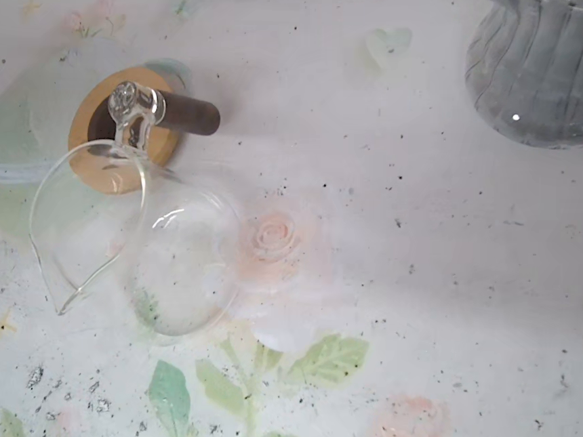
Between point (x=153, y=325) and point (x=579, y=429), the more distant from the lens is point (x=153, y=325).
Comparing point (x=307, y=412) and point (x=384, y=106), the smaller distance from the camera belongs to point (x=307, y=412).
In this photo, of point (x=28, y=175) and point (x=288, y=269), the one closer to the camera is point (x=288, y=269).
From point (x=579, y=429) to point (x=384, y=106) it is 22.4 cm.
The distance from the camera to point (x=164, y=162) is 36.7 cm.
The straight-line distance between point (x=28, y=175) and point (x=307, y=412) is 32.9 cm.
